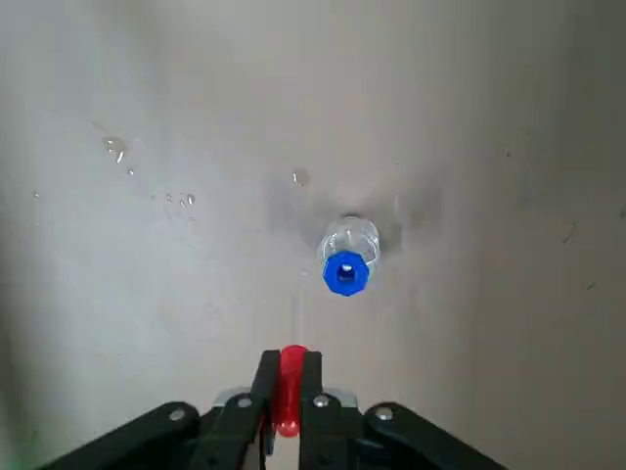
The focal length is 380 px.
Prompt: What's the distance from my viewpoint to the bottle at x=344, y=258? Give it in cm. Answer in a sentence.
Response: The camera is 29.4 centimeters from the bottle at x=344, y=258.

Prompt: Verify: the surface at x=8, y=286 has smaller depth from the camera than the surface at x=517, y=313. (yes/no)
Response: No.

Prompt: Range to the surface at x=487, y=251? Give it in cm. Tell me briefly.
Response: Depth: 37.8 centimeters.

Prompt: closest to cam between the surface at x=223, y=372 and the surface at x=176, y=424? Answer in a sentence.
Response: That would be the surface at x=176, y=424.

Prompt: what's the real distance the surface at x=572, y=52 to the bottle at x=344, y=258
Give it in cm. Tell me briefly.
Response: Around 27.0 centimeters, point to point.

